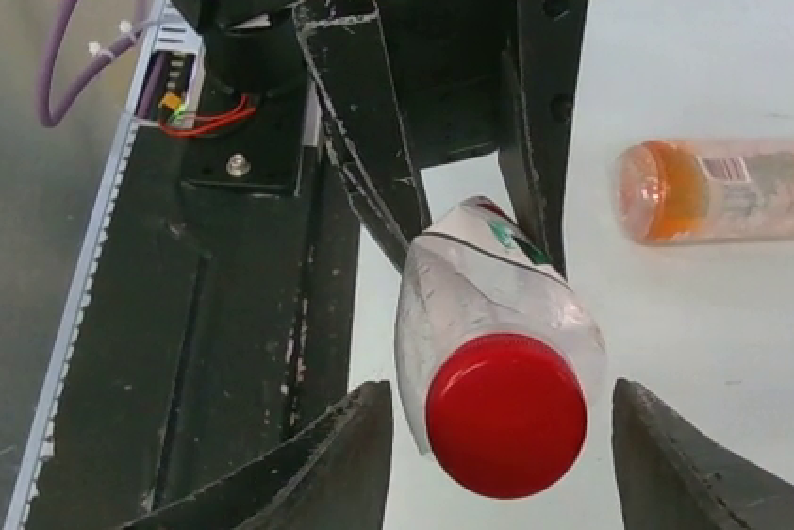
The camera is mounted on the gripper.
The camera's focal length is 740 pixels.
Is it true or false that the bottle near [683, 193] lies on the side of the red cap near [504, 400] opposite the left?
True.
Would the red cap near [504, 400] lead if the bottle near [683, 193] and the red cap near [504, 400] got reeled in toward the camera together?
Yes.
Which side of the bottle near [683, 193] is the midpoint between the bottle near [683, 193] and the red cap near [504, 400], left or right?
Left.
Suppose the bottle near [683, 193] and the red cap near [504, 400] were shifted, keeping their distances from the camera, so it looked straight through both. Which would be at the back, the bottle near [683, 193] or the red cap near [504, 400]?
The bottle.
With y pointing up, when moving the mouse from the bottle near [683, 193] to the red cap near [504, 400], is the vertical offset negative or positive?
Negative.
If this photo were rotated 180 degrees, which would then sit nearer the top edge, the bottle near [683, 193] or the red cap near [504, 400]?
The red cap.
